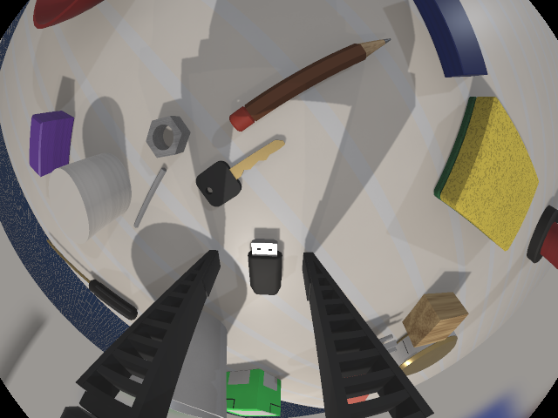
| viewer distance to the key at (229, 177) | 9.7 cm |
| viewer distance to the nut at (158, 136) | 8.7 cm |
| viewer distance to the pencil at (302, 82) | 7.4 cm |
